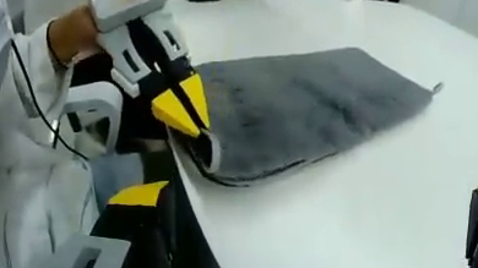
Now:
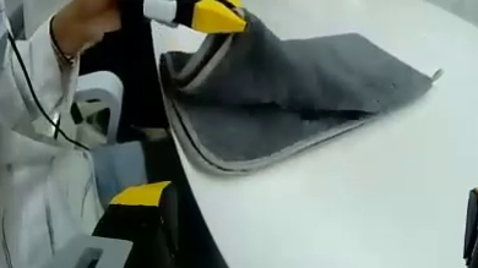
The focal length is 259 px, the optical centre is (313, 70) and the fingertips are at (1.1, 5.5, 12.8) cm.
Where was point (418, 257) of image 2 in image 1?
[419, 267]
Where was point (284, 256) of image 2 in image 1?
out of view
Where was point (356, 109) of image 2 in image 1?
[356, 124]
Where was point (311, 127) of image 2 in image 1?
[312, 142]
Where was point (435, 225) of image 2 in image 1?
[436, 236]
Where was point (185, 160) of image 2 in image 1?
[184, 174]
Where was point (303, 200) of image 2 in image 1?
[304, 214]
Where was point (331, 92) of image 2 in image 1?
[331, 107]
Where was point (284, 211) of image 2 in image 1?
[285, 225]
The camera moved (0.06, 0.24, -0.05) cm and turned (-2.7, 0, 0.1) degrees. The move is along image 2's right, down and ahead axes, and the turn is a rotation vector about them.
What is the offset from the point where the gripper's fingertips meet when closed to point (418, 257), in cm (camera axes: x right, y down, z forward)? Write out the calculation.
Match in image 1: (419, 267)
Lens distortion: too large to triangulate
Depth by eye ≈ 15.2 cm
Right of the camera ≈ 8.3 cm
Down from the camera ≈ 14.8 cm
From the fingertips = (right, down, depth) - fingertips = (8.3, 14.8, 15.2) - (1.1, 5.5, 12.8) = (7.2, 9.3, 2.4) cm
Between the fingers? no
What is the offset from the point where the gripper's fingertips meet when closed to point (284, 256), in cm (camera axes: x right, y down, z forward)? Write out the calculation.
Match in image 1: out of view, so can't triangulate
Depth by eye ≈ 14.4 cm
Right of the camera ≈ -2.0 cm
Down from the camera ≈ 12.8 cm
From the fingertips = (right, down, depth) - fingertips = (-2.0, 12.8, 14.4) - (1.1, 5.5, 12.8) = (-3.1, 7.3, 1.6) cm
Between the fingers? no
